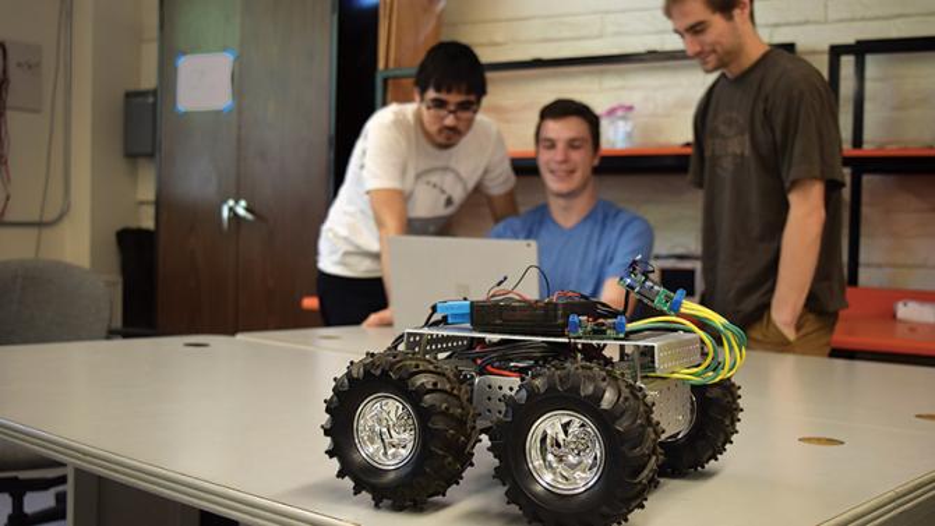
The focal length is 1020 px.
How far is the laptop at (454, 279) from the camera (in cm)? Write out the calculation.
Opposite edges: (388, 284), (539, 275)
Actual span ~ 28.0 cm
Apparent span = sqrt((539 - 388)**2 + (284 - 275)**2) = 151 px
Distance from the camera = focal length * actual span / apparent span = 1020 * 28.0 / 151 = 189.1 cm
